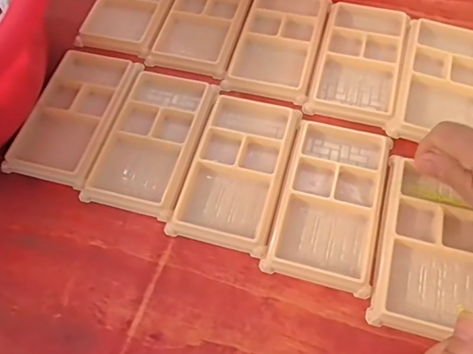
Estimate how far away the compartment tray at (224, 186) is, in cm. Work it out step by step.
Edges: (251, 101), (213, 244)
Actual size ~ 12.3 cm
Size in the image = sqrt((251 - 213)**2 + (244 - 101)**2) = 148 px
Focal length ~ 430 px
Depth = focal length * actual size / size in the image = 430 * 12.3 / 148 = 35.7 cm
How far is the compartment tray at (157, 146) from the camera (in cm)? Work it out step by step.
Edges: (174, 76), (123, 209)
Actual size ~ 12.3 cm
Size in the image = sqrt((174 - 123)**2 + (209 - 76)**2) = 142 px
Depth = focal length * actual size / size in the image = 430 * 12.3 / 142 = 37.2 cm
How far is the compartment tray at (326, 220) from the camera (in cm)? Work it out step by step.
Edges: (354, 130), (313, 282)
Actual size ~ 12.6 cm
Size in the image = sqrt((354 - 313)**2 + (282 - 130)**2) = 157 px
Depth = focal length * actual size / size in the image = 430 * 12.6 / 157 = 34.5 cm
